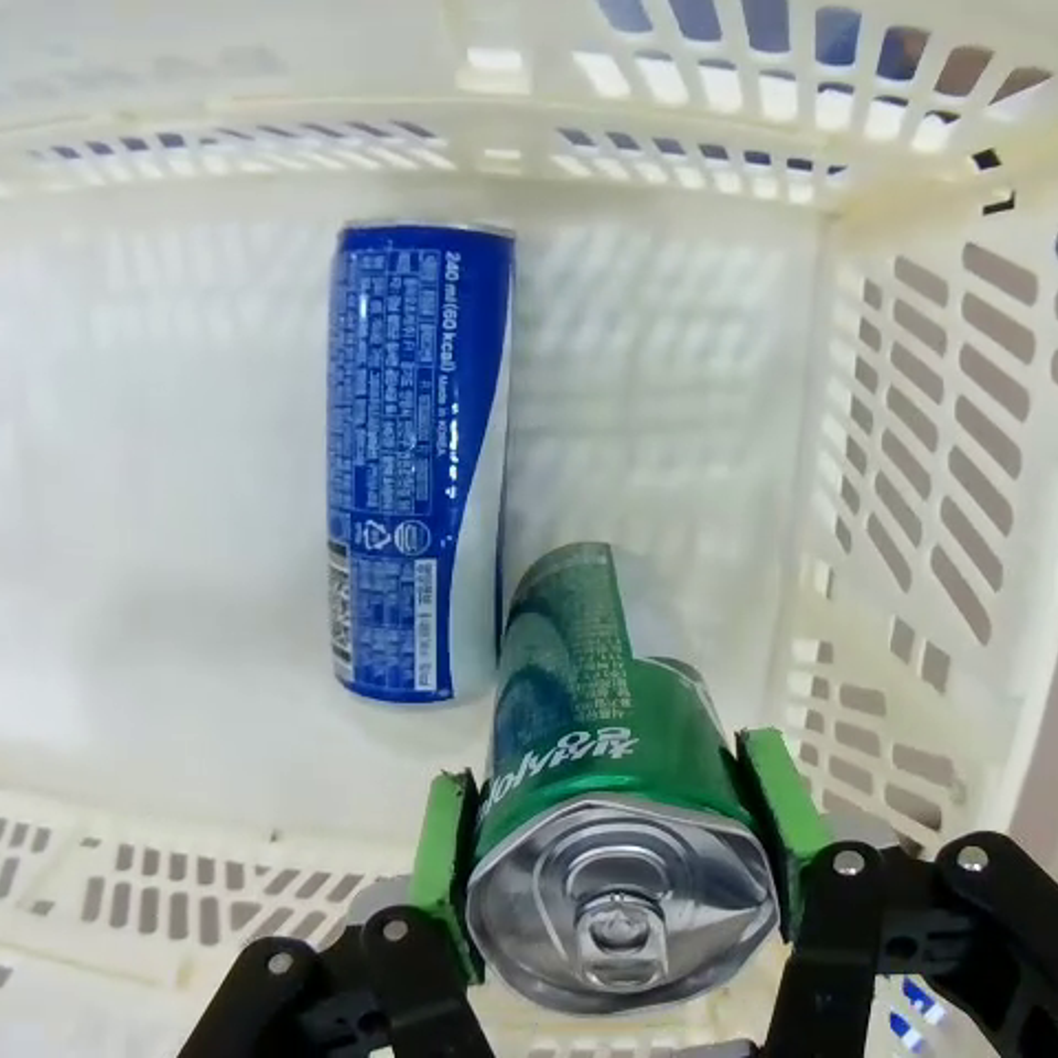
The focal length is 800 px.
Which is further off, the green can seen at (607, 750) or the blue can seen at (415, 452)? the blue can
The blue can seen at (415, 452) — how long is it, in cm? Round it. approximately 13 cm
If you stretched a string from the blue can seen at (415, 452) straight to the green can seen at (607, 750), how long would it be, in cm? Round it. approximately 11 cm
